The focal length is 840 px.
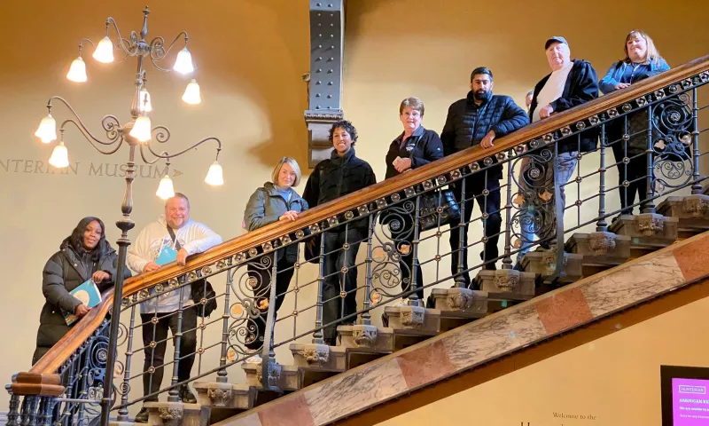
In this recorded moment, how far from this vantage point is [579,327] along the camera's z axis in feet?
15.9

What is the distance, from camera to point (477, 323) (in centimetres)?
474

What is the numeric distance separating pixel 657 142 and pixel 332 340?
227cm

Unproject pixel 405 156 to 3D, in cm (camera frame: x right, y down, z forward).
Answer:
(32, -35, 527)

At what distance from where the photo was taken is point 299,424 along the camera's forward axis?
464 centimetres

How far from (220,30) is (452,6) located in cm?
205

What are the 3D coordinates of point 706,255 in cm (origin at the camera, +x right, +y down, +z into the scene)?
(198, 24, 473)

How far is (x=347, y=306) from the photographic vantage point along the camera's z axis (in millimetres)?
5152

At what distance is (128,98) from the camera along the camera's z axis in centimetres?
735

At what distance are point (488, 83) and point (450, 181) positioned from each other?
2.45 feet

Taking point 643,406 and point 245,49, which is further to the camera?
point 245,49

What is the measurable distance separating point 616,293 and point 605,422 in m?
0.73

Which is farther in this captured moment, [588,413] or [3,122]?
[3,122]

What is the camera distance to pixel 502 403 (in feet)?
15.7

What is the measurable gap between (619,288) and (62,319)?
3.45 meters

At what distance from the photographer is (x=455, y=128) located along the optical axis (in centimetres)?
530

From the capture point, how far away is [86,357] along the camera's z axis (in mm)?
4777

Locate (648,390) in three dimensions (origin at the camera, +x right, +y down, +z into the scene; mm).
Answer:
(1657, 997, 4750)

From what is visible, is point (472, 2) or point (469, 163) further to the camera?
point (472, 2)

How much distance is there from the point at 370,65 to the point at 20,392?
4211 millimetres

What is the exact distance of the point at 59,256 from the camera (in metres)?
5.54
